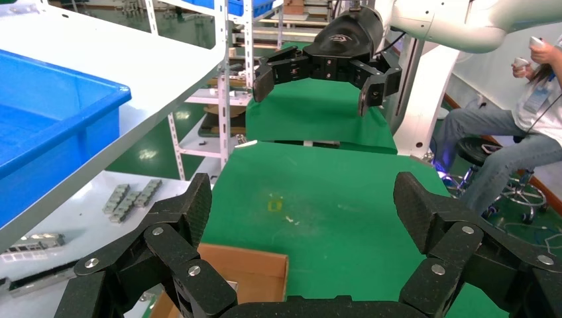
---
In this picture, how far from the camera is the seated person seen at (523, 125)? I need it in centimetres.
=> 168.0
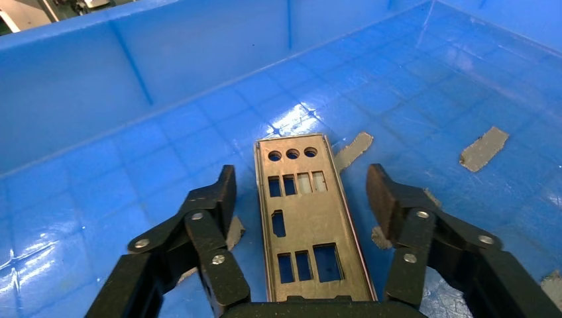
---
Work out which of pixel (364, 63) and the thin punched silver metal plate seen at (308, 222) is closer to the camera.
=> thin punched silver metal plate seen at (308, 222)
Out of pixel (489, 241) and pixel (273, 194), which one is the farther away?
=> pixel (273, 194)
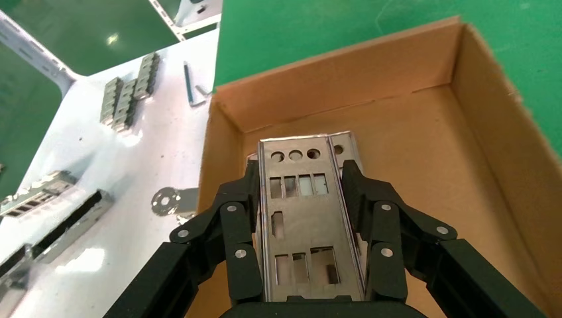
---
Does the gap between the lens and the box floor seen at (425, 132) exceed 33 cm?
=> nope
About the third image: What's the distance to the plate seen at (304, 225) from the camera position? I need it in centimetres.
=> 14.8
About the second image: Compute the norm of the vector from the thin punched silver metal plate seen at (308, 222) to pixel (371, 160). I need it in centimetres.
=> 6.9
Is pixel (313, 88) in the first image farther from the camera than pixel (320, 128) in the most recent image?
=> yep
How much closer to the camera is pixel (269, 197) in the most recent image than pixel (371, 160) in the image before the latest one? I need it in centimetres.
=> 4.4
